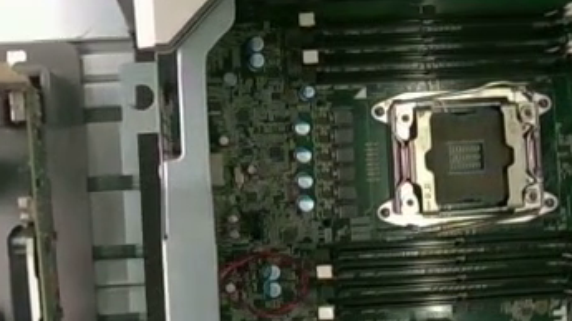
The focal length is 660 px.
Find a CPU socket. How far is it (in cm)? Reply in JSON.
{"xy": [466, 148], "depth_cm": 36.2}
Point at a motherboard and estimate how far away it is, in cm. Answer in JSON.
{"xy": [433, 164], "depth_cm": 35.9}
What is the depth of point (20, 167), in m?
0.37
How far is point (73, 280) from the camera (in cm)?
36.9
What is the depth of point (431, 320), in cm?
36.1
